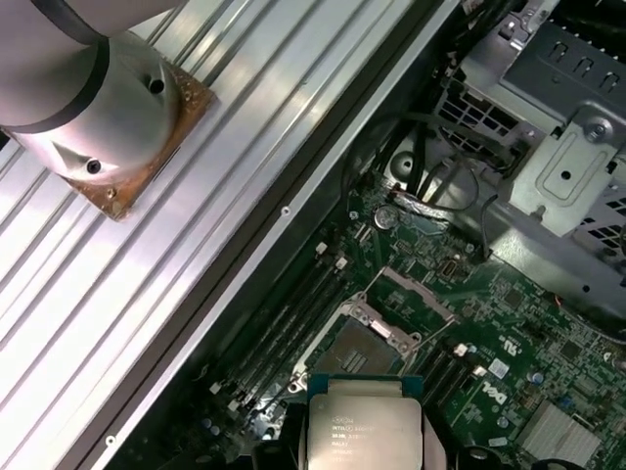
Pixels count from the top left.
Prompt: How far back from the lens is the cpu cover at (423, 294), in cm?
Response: 32.4 cm

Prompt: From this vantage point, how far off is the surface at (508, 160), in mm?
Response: 261 mm

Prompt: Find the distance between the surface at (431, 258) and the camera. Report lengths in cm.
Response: 32.8 cm

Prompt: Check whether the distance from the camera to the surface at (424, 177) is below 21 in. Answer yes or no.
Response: yes

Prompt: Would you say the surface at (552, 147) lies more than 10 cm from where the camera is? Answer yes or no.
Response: yes

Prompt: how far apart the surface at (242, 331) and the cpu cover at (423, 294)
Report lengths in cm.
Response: 15.6 cm

